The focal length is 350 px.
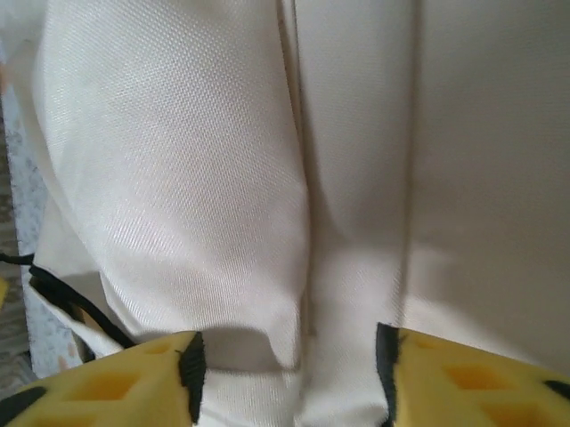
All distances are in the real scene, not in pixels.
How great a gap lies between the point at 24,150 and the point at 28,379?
0.39m

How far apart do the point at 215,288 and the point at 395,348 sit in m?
0.06

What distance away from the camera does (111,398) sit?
0.232 feet

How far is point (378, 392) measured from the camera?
0.397 feet

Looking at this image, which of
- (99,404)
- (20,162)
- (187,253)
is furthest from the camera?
(20,162)

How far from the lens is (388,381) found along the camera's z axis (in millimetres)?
85

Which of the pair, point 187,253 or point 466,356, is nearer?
point 466,356

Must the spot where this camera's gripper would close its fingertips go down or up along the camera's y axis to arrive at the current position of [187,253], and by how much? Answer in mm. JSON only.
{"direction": "up", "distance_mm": 22}

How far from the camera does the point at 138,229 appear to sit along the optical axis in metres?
0.12

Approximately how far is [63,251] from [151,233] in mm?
114

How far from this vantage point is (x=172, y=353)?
7.6cm

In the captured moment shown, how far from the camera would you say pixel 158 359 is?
73 mm

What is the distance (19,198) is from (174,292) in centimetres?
49.6

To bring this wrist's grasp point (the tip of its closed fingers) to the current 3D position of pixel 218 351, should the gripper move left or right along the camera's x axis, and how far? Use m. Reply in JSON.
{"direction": "left", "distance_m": 0.026}

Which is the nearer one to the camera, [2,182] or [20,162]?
[20,162]

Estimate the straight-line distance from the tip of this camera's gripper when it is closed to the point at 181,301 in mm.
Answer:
52

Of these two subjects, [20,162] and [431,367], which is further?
[20,162]

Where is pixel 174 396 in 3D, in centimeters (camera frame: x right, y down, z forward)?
(-2.3, 3.7, 7.0)

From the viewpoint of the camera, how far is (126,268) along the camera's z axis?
13.0 centimetres

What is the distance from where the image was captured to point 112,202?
0.408ft

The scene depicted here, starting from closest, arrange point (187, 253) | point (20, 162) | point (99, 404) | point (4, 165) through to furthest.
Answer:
point (99, 404), point (187, 253), point (20, 162), point (4, 165)

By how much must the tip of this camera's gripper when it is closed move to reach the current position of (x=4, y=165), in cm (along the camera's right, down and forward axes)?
(-45.8, -11.4, 46.2)

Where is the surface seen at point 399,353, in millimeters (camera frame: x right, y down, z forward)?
(25, 31, 77)

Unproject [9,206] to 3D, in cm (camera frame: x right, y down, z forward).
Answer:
(-46.0, -1.1, 56.8)

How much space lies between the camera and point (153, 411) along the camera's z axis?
0.06 m

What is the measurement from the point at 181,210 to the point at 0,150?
2.017ft
